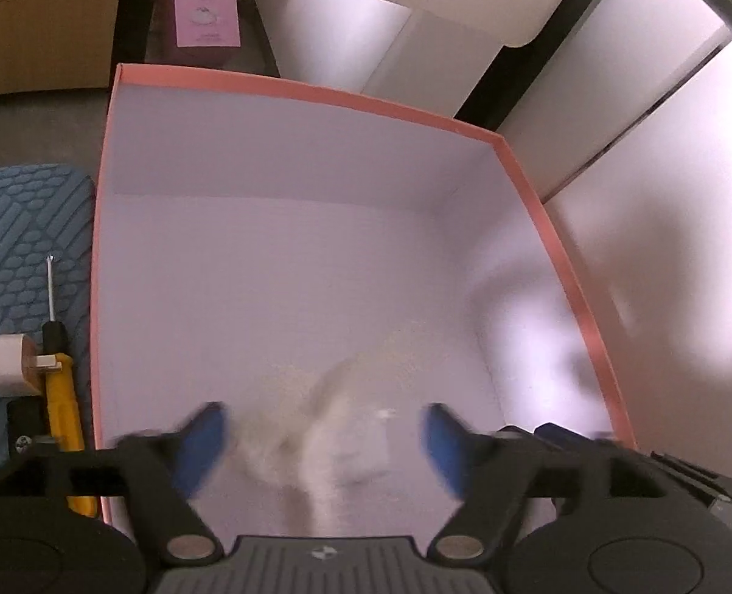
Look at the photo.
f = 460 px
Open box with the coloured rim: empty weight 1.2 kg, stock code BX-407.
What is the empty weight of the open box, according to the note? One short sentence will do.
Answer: The open box weighs 1.2 kg when empty.
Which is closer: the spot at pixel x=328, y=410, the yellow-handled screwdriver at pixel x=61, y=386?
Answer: yellow-handled screwdriver
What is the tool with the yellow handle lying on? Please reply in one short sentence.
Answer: It is lying on a blue-grey textured surface.
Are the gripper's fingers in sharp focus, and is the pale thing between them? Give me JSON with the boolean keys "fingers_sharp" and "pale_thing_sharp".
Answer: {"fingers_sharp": false, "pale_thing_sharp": false}
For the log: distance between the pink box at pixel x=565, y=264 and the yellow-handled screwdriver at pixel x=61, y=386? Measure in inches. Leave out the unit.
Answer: 13.7
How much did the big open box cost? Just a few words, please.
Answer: Can't tell from the photo.
